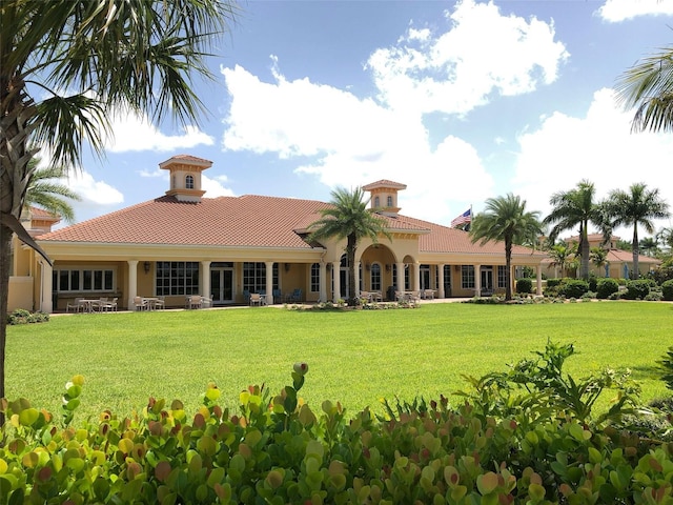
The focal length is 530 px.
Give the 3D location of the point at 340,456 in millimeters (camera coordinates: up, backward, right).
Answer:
(-932, -2408, 17)

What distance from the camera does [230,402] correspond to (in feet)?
24.4

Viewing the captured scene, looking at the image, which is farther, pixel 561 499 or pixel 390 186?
pixel 390 186

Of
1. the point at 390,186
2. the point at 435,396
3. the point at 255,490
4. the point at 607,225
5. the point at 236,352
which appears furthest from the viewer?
the point at 607,225

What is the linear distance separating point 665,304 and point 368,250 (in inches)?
724

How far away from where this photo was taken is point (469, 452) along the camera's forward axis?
2.44m

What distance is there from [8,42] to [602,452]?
475cm

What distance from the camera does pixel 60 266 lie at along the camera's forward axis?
26.9 meters

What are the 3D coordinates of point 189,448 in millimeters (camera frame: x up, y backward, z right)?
(-945, -2533, -707)

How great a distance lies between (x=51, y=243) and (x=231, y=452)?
24.7 metres

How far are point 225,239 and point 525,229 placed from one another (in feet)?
62.7

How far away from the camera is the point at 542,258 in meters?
43.0

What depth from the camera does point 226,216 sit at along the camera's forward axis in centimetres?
3331

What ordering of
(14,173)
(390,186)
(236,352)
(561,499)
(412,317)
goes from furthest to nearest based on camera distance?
(390,186), (412,317), (236,352), (14,173), (561,499)

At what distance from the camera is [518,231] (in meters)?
34.3

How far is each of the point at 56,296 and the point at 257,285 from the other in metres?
11.0

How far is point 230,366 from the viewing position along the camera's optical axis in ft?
33.9

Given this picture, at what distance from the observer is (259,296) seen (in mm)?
29609

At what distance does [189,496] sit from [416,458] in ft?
3.33

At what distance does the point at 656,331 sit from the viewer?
53.2 feet

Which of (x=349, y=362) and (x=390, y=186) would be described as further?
(x=390, y=186)

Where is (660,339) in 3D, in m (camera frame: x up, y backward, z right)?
(-2.38, -14.40, 8.88)

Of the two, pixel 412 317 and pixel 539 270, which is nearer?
pixel 412 317
